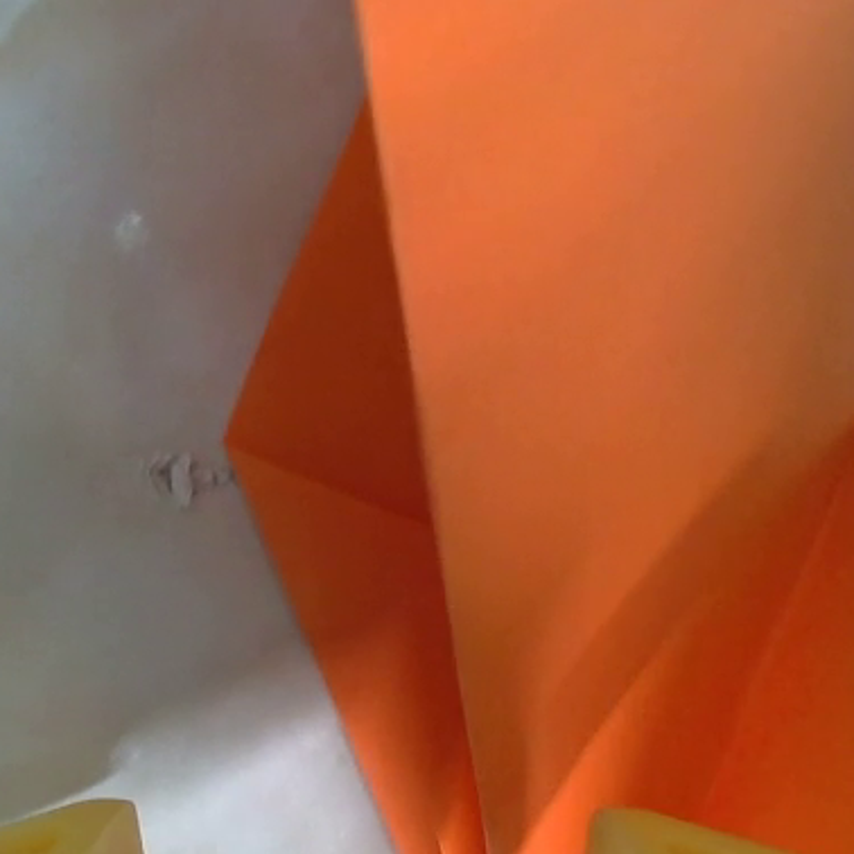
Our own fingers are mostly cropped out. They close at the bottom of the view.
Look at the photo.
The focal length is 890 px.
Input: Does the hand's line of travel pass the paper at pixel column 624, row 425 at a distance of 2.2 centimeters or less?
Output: no
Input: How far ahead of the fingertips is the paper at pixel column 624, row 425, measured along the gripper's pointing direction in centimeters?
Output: In the pointing direction, the distance still to close between the jaws and the paper at pixel column 624, row 425 is 4.2 centimeters.
